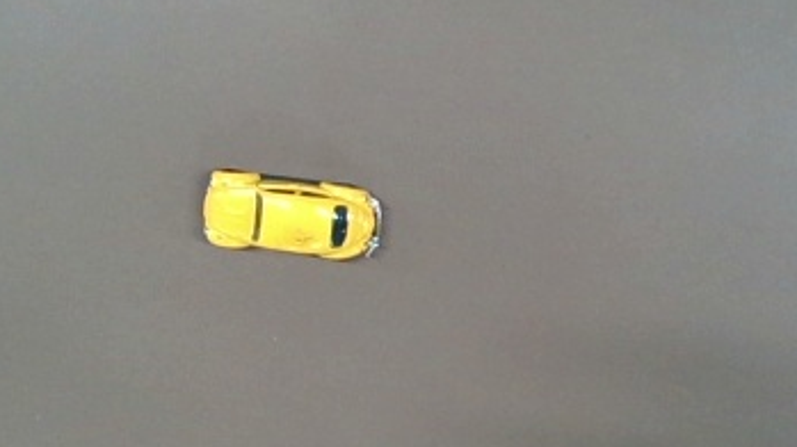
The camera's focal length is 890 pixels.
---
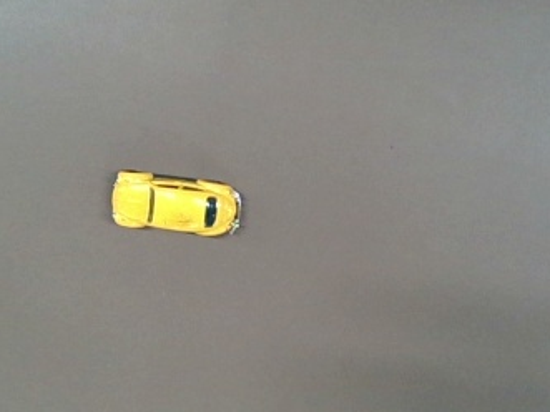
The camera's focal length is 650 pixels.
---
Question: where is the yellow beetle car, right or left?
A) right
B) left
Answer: B

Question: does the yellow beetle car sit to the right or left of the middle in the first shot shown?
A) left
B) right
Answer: A

